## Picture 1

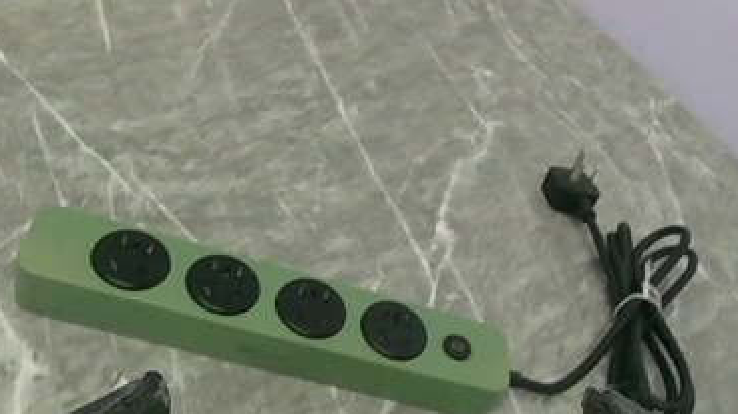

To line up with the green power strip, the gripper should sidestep left.
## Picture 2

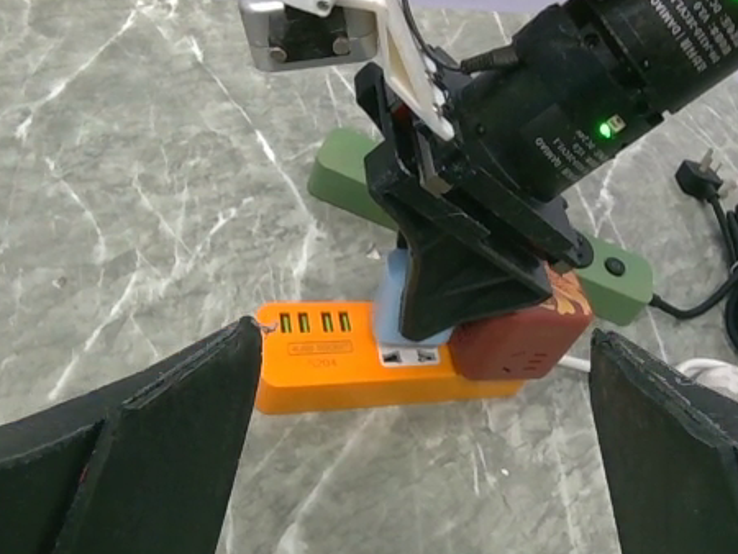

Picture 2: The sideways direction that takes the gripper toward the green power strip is right.
